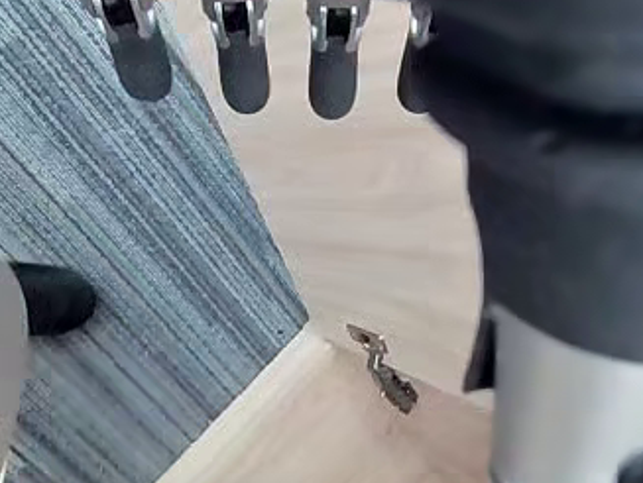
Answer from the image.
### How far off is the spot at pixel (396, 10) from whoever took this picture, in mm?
It's roughly 306mm from the lens.

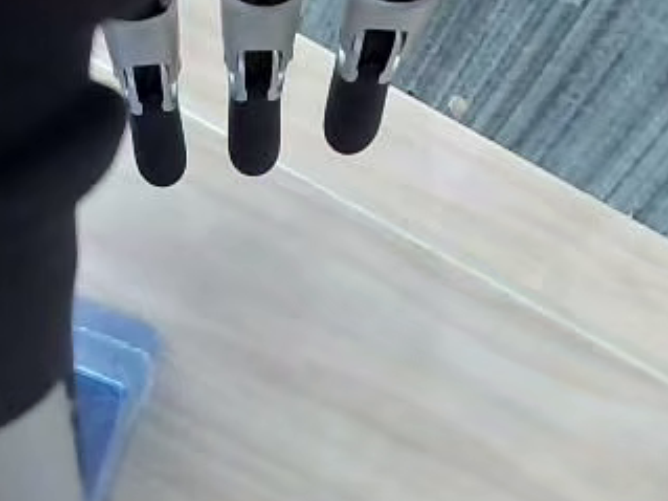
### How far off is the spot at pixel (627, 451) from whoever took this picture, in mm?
It's roughly 188mm from the lens.

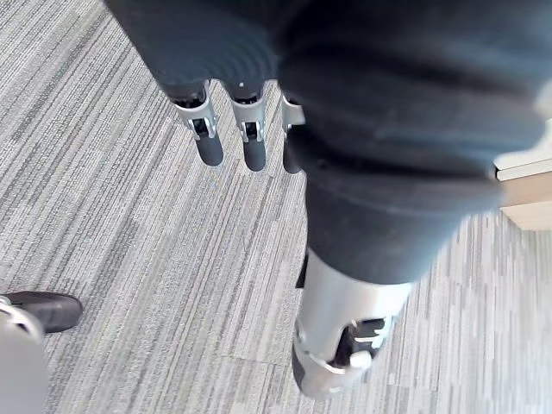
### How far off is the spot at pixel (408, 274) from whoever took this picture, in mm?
It's roughly 68mm from the lens.

